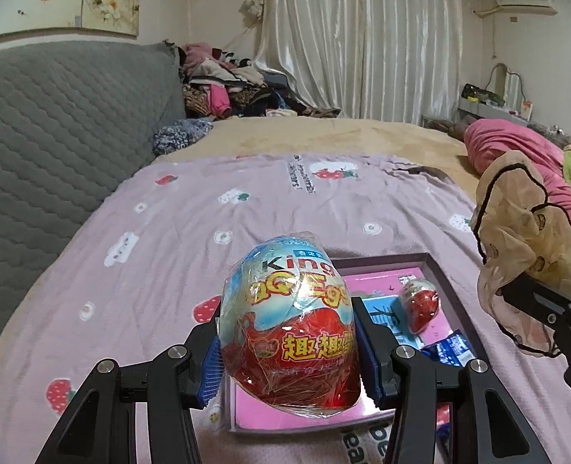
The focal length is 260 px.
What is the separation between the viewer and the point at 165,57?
112.8 centimetres

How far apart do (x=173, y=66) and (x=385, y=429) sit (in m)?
1.745

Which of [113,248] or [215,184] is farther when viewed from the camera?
[215,184]

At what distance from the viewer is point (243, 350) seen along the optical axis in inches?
2.90

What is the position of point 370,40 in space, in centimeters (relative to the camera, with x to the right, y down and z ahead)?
(81.2, -187.9, 188.7)

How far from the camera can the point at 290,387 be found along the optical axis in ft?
0.221

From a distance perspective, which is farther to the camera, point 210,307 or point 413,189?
point 413,189

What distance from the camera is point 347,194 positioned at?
0.558 m

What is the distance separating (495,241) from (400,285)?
28.7 centimetres

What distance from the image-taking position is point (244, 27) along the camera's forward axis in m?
1.848

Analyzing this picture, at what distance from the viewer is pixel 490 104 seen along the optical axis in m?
1.928

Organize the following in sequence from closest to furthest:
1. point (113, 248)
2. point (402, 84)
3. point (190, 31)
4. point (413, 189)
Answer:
1. point (113, 248)
2. point (413, 189)
3. point (190, 31)
4. point (402, 84)

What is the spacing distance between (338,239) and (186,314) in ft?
0.897

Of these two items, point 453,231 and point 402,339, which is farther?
point 453,231

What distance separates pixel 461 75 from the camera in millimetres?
2049

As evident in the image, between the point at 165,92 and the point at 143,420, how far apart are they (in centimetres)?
137.7

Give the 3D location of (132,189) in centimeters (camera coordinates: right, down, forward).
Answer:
(-42.2, -11.7, 61.0)

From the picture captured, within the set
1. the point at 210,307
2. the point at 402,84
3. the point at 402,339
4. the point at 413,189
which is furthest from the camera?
the point at 402,84

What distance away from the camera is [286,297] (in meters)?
0.076

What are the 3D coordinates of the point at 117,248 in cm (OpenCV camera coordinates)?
(-32.5, 3.1, 41.9)

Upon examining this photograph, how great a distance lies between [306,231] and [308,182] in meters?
0.208

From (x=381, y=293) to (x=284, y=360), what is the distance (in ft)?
1.025

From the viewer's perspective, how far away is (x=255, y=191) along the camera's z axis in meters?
0.582
